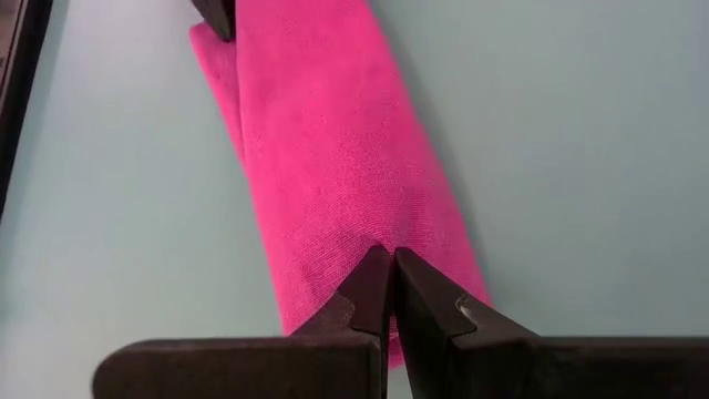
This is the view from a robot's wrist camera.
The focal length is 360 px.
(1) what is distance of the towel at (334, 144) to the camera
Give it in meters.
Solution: 0.135 m or so.
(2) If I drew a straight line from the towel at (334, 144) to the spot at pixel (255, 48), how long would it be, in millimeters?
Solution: The distance is about 68 mm.
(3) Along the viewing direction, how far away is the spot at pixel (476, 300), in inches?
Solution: That's 2.8 in.
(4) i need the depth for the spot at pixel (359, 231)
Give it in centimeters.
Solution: Estimated at 12.6 cm.
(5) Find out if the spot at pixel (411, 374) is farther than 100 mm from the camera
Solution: No.
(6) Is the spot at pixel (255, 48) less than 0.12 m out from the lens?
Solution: No.
